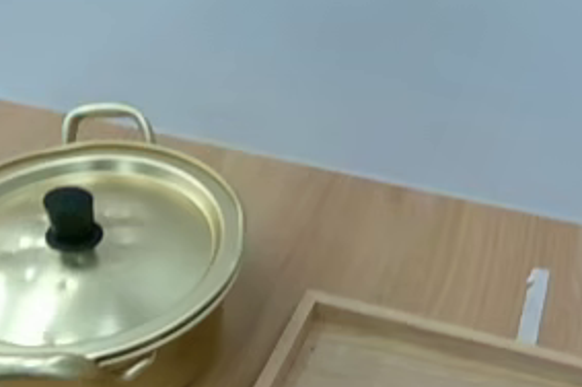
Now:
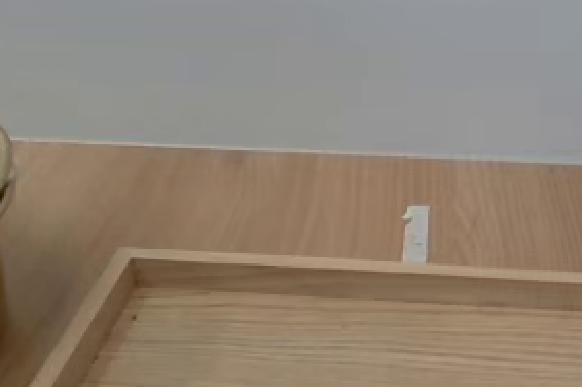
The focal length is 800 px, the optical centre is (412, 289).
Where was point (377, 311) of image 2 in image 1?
[493, 376]
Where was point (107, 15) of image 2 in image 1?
[314, 70]
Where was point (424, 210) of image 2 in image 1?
[545, 276]
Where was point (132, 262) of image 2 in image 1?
[316, 304]
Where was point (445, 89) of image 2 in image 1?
[581, 170]
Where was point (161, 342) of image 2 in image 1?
[331, 375]
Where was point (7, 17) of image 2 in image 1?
[234, 59]
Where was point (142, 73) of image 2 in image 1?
[334, 116]
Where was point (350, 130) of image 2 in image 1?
[496, 187]
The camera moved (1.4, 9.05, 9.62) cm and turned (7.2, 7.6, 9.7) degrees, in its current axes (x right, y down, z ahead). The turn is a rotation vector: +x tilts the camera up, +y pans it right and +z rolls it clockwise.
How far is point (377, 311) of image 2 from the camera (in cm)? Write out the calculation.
In image 1: (493, 376)
Lens distortion: small
Without the rotation = (493, 376) rotated by (-7.2, -7.6, -9.7) degrees = (410, 472)
Disparity in y = 472 - 311 = 161 px
Pixels from centre = 472 - 289 = 183 px
Depth = (focal length * move down - pixels from centre * move ahead) / disparity = (800 * 9.05 - 183 * 9.62) / 161 = (7240 - 1760.46) / 161 = 5479.54 / 161 = 34.0 cm
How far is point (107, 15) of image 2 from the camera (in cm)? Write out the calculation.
In image 1: (314, 70)
Lens distortion: small
Without the rotation = (314, 70) rotated by (-7.2, -7.6, -9.7) degrees = (180, 199)
Disparity in y = 199 - 15 = 184 px
Pixels from centre = 199 - 289 = -90 px
Depth = (focal length * move down - pixels from centre * move ahead) / disparity = (800 * 9.05 - (-90) * 9.62) / 184 = (7240 - (-865.8)) / 184 = 8105.8 / 184 = 44.1 cm
